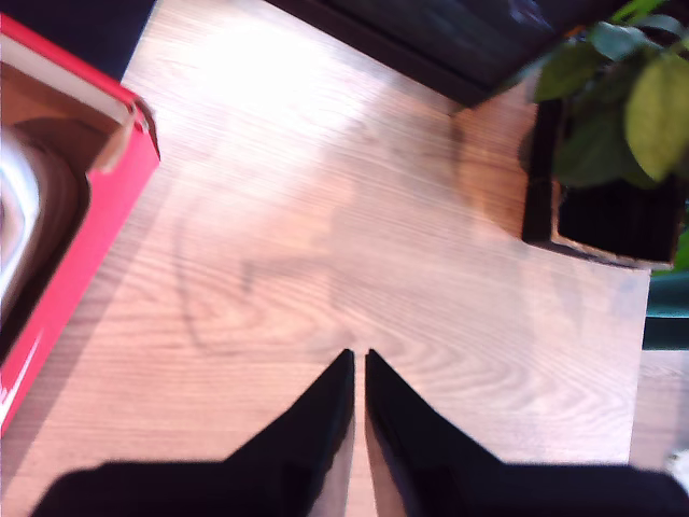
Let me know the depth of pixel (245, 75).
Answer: approx. 0.330m
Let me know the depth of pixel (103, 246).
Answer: approx. 0.277m
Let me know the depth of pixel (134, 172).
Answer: approx. 0.249m
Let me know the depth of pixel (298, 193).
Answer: approx. 0.338m
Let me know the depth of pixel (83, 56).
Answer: approx. 0.287m
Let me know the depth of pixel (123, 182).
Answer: approx. 0.241m
